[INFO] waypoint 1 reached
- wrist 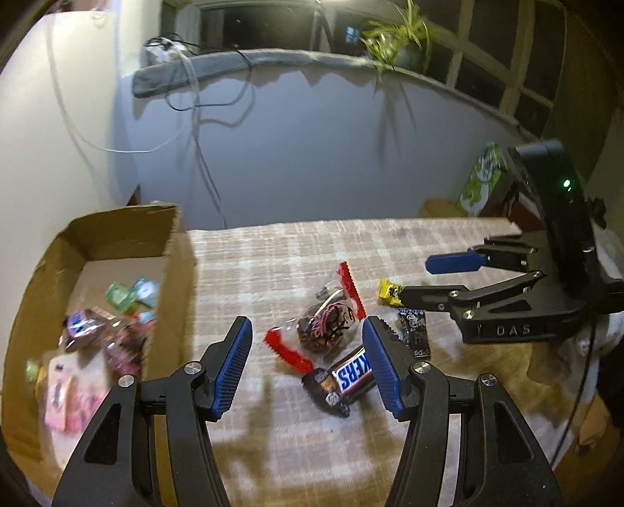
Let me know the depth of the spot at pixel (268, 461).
117 millimetres

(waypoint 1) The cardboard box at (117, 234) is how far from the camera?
191 millimetres

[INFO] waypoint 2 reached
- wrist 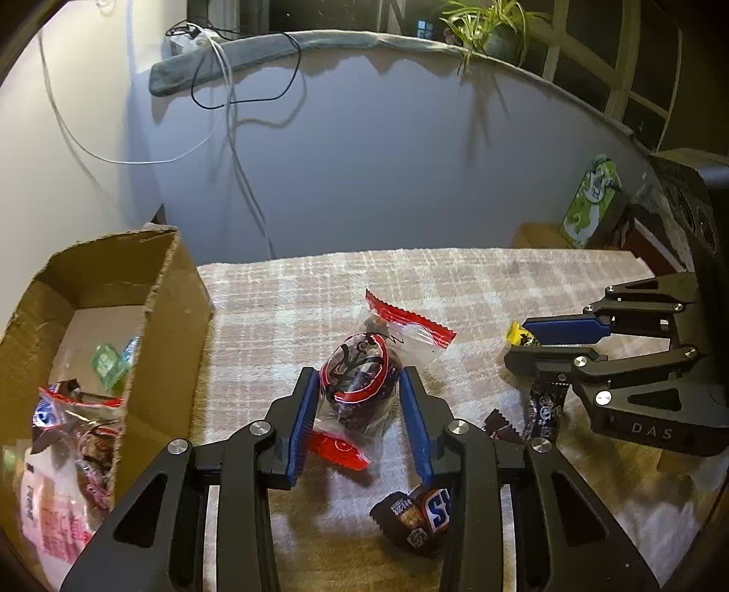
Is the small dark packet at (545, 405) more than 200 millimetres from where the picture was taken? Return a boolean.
False

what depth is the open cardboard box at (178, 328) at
118 millimetres

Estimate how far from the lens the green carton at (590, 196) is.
566 millimetres

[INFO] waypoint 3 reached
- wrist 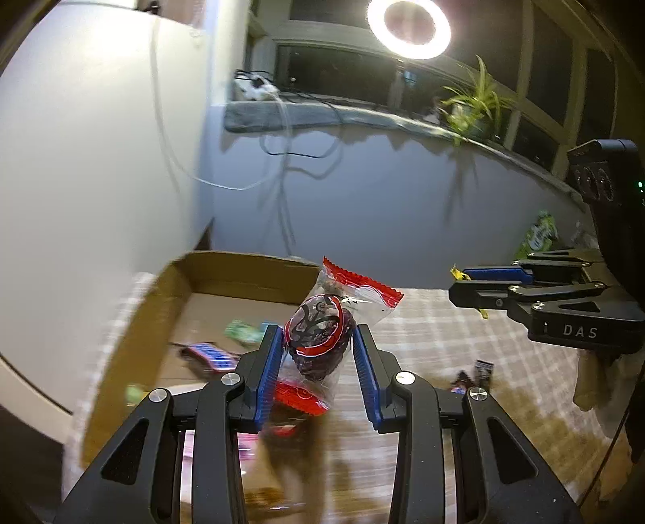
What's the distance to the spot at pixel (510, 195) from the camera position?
633 millimetres

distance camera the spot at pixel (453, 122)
490 millimetres

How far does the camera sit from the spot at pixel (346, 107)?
507 millimetres

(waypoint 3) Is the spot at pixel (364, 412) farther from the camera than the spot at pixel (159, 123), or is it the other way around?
The spot at pixel (159, 123)

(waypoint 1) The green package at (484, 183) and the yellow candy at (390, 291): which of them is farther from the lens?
The green package

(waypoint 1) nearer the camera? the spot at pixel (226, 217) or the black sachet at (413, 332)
The black sachet at (413, 332)

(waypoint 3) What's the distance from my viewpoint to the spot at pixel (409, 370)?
237 millimetres

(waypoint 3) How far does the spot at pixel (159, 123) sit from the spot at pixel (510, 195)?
979 millimetres

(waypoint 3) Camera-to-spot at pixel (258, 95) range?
527 millimetres

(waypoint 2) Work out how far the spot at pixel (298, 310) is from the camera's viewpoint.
176 millimetres

